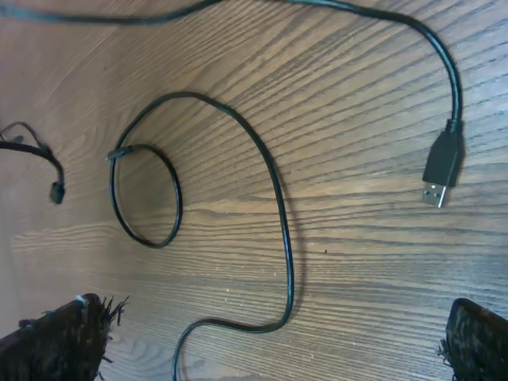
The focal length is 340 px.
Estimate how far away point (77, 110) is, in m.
0.470
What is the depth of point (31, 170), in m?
0.614
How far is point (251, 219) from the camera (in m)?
0.293
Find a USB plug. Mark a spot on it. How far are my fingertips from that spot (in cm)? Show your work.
Where the fingertips would meet: pixel (282, 315), depth ~ 9.5 cm
USB plug: pixel (447, 152), depth ~ 19.2 cm
Forward = object depth - fingertip depth = 19.2 - 9.5 = 9.7 cm
Right of the fingertips ~ 9.2 cm
Down from the fingertips ~ -5.5 cm
Total distance = sqrt(forward**2 + right**2 + down**2) = sqrt(9.7**2 + 9.2**2 + (-5.5)**2) = 14.5 cm
